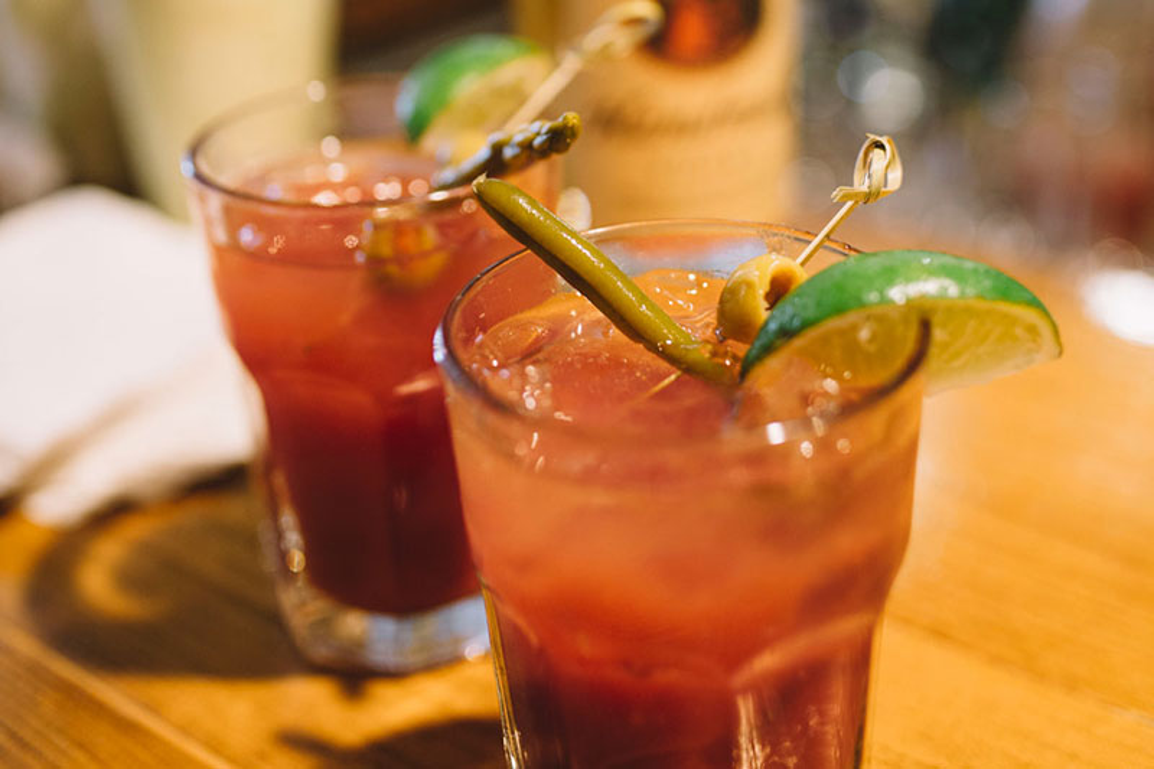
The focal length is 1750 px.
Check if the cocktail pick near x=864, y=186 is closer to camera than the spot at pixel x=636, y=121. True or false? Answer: true
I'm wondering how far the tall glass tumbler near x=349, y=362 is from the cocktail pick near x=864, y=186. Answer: 133 millimeters
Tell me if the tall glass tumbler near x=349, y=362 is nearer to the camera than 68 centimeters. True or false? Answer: true
